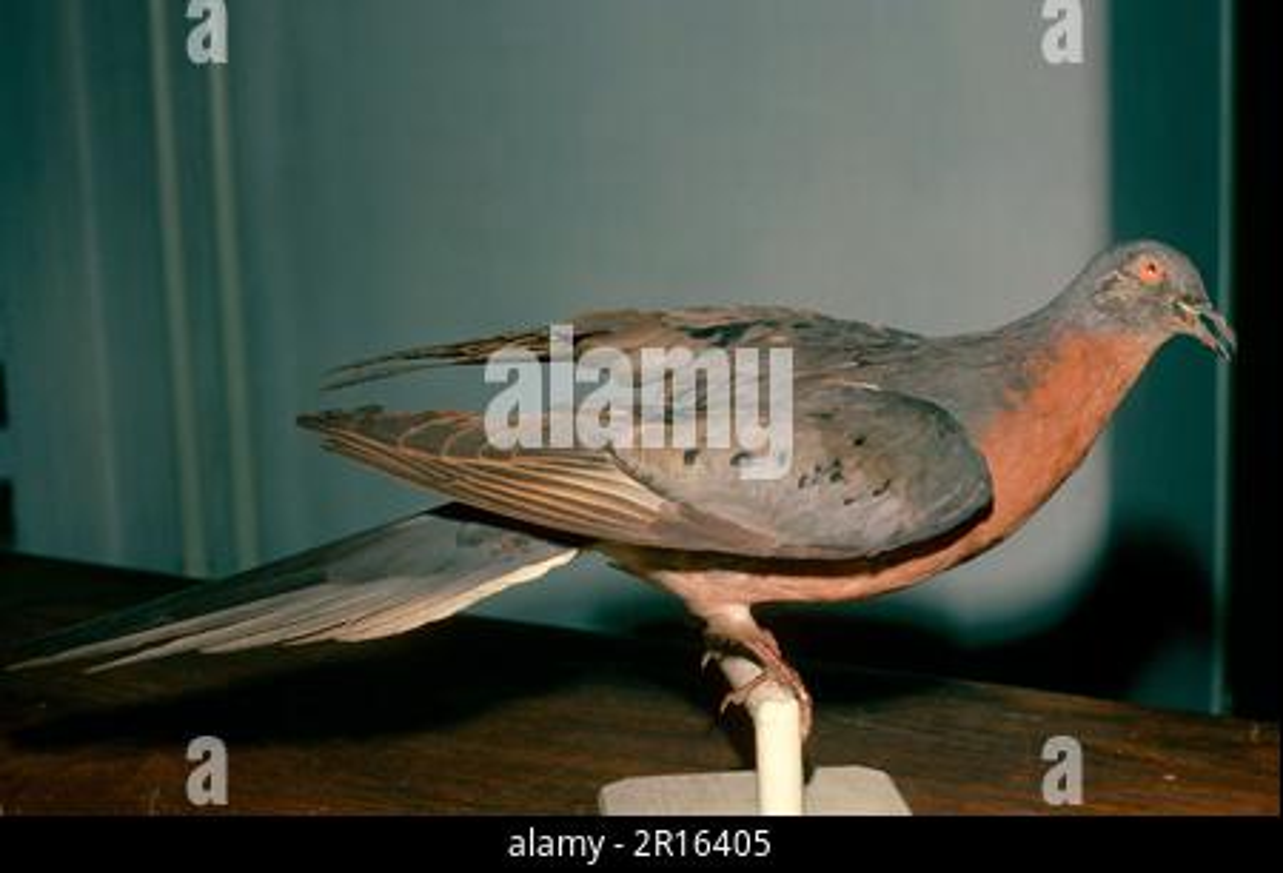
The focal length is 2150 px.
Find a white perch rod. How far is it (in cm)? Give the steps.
Position in the image: (771, 740)
Endpoints: (751, 663), (794, 814)
Apparent size = sqrt((794 - 751)^2 + (814 - 663)^2) = 157 px
Real size ≈ 4.6 cm
Depth = focal length * real size / apparent size = 2150 * 4.6 / 157 = 63.0 cm
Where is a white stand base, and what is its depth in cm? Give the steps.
Position in the image: (745, 794)
Endpoints: (600, 797), (899, 794)
Apparent size = sqrt((899 - 600)^2 + (797 - 794)^2) = 299 px
Real size ≈ 9.3 cm
Depth = focal length * real size / apparent size = 2150 * 9.3 / 299 = 66.9 cm
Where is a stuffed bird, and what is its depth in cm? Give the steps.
Position in the image: (694, 509)
Endpoints: (27, 654), (1233, 346)
Apparent size = sqrt((1233 - 27)^2 + (654 - 346)^2) = 1245 px
Real size ≈ 36.5 cm
Depth = focal length * real size / apparent size = 2150 * 36.5 / 1245 = 63.0 cm
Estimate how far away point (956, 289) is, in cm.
83.6
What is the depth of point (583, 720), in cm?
74.8
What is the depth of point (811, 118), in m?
0.852
